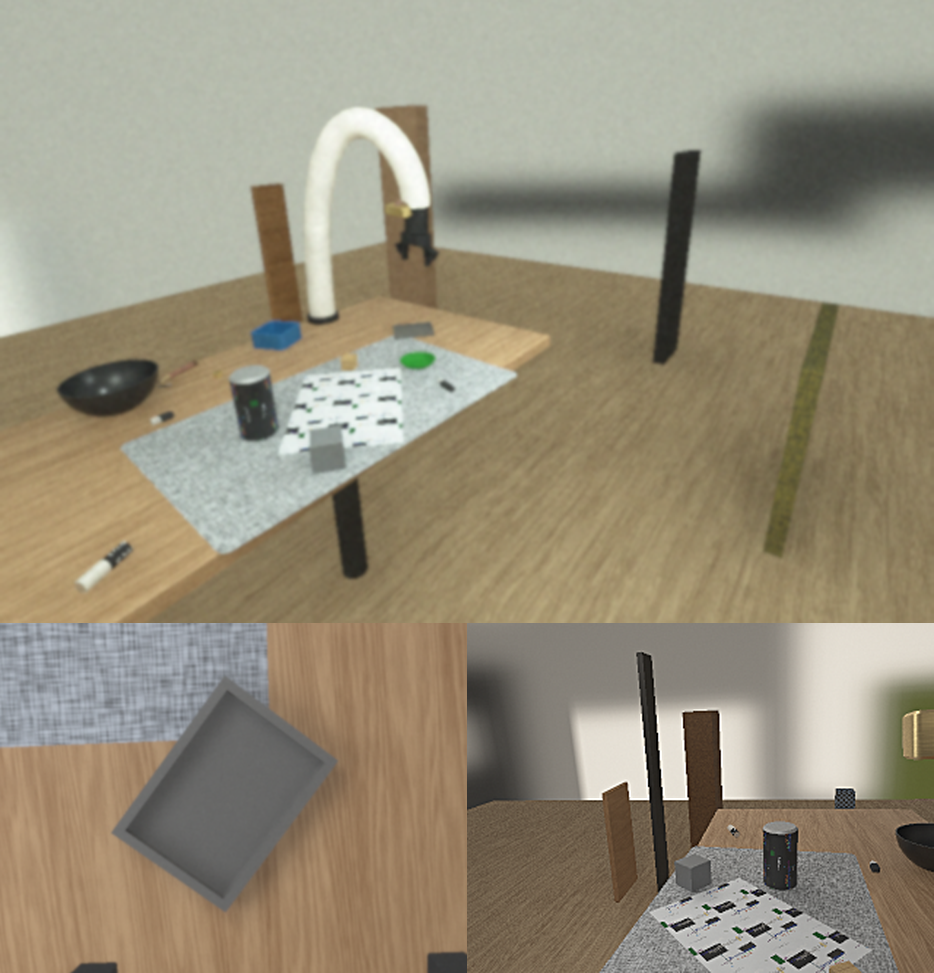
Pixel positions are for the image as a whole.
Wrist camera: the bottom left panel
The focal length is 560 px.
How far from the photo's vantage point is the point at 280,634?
0.31 m

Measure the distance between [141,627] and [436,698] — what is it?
170mm

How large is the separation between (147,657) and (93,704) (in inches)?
1.56

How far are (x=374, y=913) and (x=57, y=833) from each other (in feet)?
0.62

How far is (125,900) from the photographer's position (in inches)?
12.69

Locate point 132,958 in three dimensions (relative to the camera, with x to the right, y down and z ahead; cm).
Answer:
(-5.9, 9.3, 32.7)

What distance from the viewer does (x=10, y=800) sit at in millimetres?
311

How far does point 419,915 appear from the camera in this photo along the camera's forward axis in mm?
336

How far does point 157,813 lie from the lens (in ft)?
1.03

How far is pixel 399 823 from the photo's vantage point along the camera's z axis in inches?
12.92

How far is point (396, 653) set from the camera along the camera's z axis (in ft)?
1.04

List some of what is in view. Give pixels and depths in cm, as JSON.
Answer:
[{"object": "tray", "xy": [224, 795], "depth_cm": 31.6}]

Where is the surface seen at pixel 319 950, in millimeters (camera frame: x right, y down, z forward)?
(51, 90, 334)

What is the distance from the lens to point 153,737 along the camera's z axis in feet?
1.02

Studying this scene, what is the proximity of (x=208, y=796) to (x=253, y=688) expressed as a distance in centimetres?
6.5
